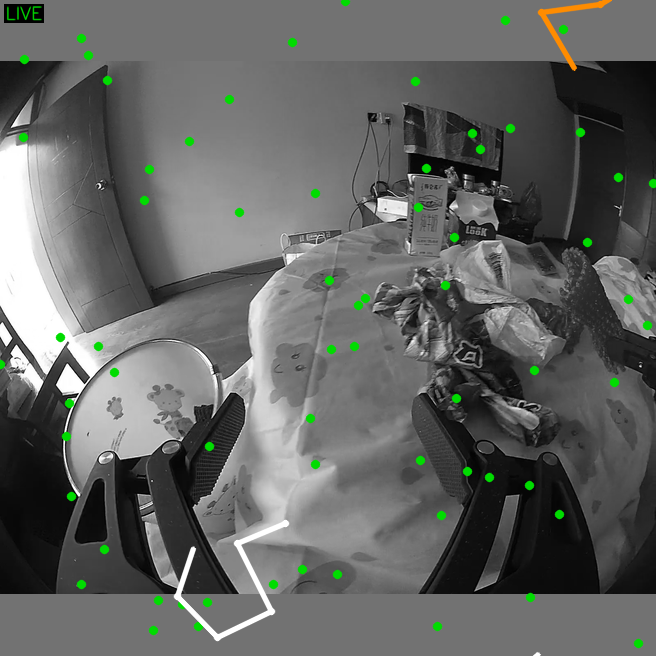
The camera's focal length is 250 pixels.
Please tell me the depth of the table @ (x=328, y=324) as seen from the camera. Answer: 0.25 meters
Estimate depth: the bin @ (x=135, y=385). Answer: 0.27 meters
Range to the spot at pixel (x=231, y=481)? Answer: 0.20 meters
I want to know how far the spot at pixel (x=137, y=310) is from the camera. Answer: 1.47 meters
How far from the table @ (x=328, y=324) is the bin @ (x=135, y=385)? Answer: 0.28 meters
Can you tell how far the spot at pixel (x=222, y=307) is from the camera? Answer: 1.43 meters
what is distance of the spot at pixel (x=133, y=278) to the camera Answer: 1.34 meters
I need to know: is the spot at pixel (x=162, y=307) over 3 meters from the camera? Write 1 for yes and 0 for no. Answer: 0
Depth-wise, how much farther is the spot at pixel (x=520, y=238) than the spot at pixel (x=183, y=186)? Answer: 0.33 meters
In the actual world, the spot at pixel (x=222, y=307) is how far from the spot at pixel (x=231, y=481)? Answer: 1.38 meters
